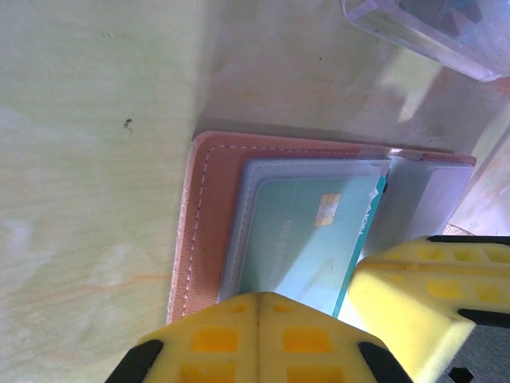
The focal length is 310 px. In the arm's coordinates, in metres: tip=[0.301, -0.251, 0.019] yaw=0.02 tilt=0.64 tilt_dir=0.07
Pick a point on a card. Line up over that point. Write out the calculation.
Card: at (307, 231)
Spot straight below the gripper: (258, 289)
Error right in the image ≈ 0.017 m
Error up in the image ≈ 0.015 m
Image right, in the arm's axes = (cos(yaw), sin(yaw)) = (cos(0.02), sin(0.02)) = (1.000, 0.020)
Image up, in the arm's axes = (-sin(yaw), cos(yaw)) = (-0.020, 1.000)
Move = error right × image right + error up × image up = 0.017 × (1.000, 0.020) + 0.015 × (-0.020, 1.000) = (0.017, 0.015) m
Goal = tip + move = (0.301, -0.251) + (0.017, 0.015) = (0.318, -0.236) m
Length of the move = √(0.017² + 0.015²) = 0.023 m
Lined up to begin with (within 0.02 m)? 0.023 ≥ 0.02, so no
